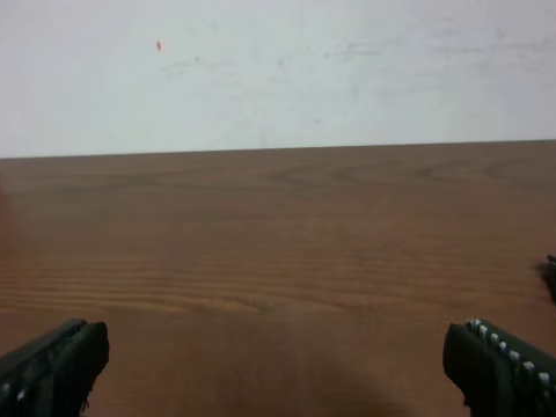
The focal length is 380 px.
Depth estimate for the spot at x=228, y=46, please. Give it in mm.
Approx. 541 mm.
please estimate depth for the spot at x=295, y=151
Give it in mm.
Approx. 606 mm.
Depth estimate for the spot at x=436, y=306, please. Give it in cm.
Approx. 31.5 cm.
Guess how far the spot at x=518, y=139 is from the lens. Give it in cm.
Approx. 59.5 cm.
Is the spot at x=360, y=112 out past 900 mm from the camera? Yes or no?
No.
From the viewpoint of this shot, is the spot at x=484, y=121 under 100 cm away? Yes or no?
Yes.
